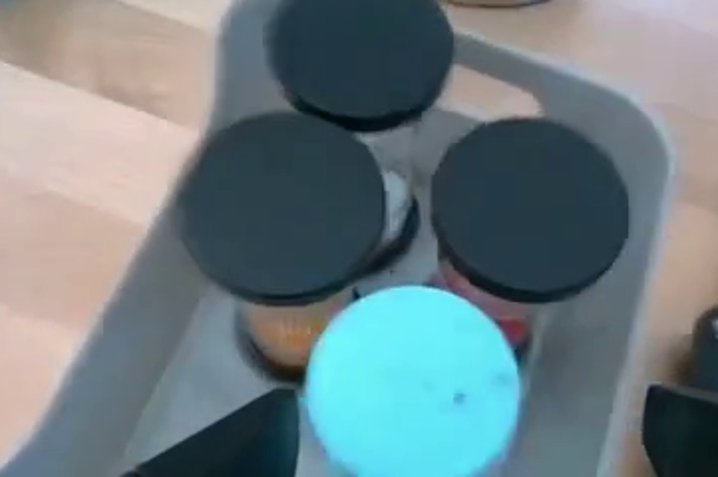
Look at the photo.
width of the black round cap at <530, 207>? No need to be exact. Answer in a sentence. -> The breadth of the black round cap at <530, 207> is about 5 cm.
